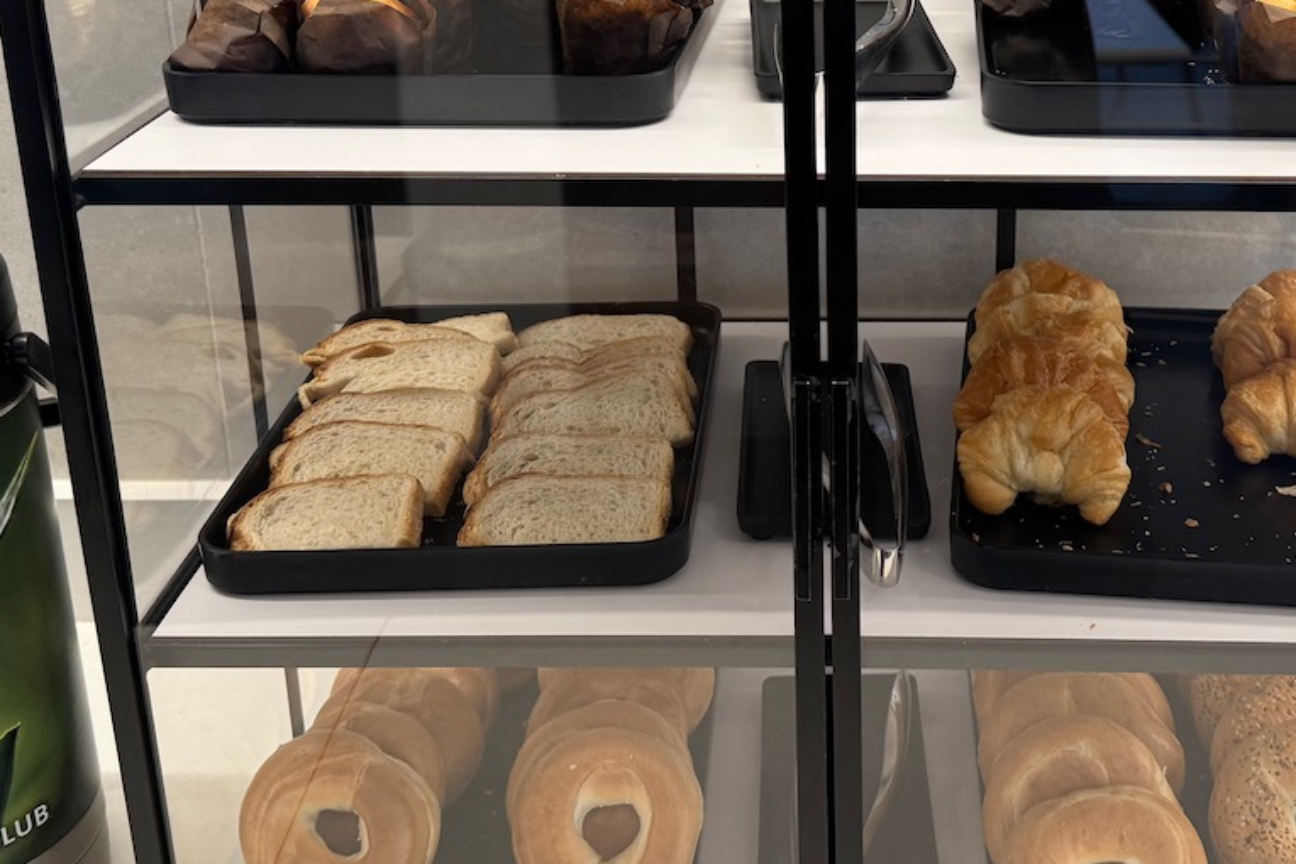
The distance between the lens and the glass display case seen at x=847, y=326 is 95.6cm.
